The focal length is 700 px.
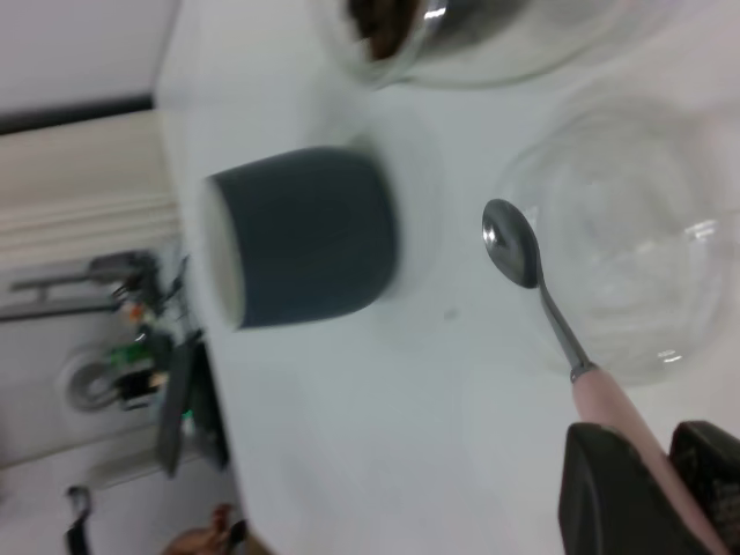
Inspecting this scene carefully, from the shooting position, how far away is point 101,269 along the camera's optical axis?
2146 mm

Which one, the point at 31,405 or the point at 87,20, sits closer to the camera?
the point at 87,20

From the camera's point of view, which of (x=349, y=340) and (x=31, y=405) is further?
(x=31, y=405)

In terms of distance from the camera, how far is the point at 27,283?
1970 mm

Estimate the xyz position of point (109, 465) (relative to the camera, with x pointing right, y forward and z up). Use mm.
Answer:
(-1057, 2947, -755)

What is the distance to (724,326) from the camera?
201 mm

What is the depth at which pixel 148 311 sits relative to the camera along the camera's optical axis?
219.4 cm

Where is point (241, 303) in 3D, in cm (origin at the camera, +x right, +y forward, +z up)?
(-6.0, 34.2, -1.0)

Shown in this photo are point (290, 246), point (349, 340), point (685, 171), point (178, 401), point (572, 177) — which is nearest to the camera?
point (685, 171)

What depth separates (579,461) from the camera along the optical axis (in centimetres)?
11.3

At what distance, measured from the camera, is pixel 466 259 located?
0.315m

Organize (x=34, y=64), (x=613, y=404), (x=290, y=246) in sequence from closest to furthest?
(x=613, y=404) < (x=290, y=246) < (x=34, y=64)

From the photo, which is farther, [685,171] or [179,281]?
[179,281]

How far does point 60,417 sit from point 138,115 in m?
2.316

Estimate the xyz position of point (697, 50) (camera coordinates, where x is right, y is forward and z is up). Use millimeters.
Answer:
(90, 191, 63)

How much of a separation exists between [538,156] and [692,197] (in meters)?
0.067

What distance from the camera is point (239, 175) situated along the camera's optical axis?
13.79 inches

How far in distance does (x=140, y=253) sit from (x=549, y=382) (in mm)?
1897

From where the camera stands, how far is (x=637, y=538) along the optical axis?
0.087 m

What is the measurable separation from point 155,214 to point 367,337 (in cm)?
59.4

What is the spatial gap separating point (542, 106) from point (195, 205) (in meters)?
0.642

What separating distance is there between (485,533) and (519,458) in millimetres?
64

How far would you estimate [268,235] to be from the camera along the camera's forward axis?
33.5 cm
